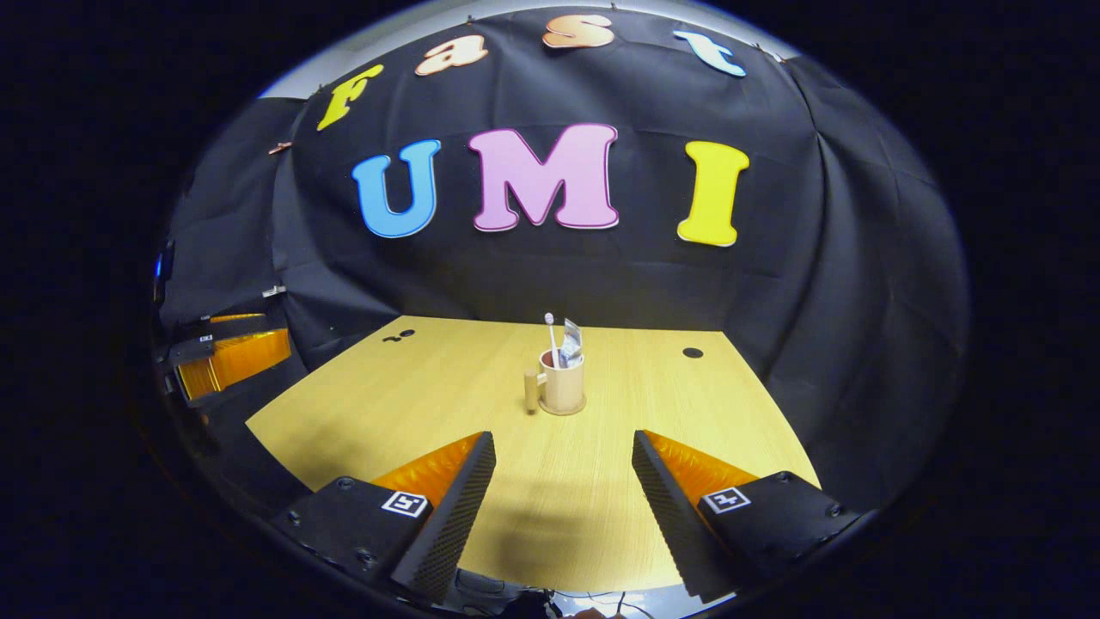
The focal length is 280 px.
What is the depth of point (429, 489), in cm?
8.3
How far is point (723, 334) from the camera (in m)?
0.714
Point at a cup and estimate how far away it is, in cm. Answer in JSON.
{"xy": [555, 385], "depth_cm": 45.2}
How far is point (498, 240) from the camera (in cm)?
69.2
